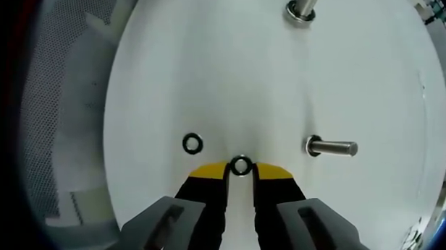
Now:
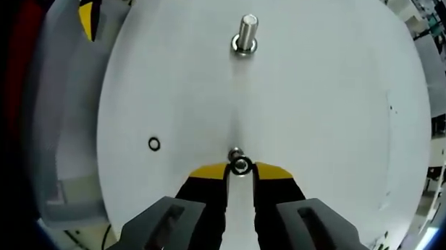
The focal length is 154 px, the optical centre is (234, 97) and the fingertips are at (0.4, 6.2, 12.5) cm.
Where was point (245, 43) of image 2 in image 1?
[304, 8]
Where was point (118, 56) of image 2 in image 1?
[130, 38]
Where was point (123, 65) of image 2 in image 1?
[138, 44]
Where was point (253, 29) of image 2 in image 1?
out of view
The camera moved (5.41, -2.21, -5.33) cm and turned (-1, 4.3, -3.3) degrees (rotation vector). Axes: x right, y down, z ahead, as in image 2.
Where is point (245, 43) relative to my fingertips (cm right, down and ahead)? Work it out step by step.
In image 1: (304, 8)
Lens distortion: too large to triangulate
Estimated depth ≈ 18.2 cm
Right of the camera ≈ 1.4 cm
Down from the camera ≈ -6.6 cm
From the fingertips = (right, down, depth) - fingertips = (1.4, -6.6, 18.2) - (0.4, 6.2, 12.5) = (1.0, -12.8, 5.7) cm
Between the fingers? no
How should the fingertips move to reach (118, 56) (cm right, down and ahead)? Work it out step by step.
In image 1: (130, 38)
Lens distortion: too large to triangulate
Estimated depth ≈ 20.2 cm
Right of the camera ≈ -19.8 cm
Down from the camera ≈ -6.9 cm
From the fingertips = (right, down, depth) - fingertips = (-19.8, -6.9, 20.2) - (0.4, 6.2, 12.5) = (-20.2, -13.1, 7.7) cm
Between the fingers? no
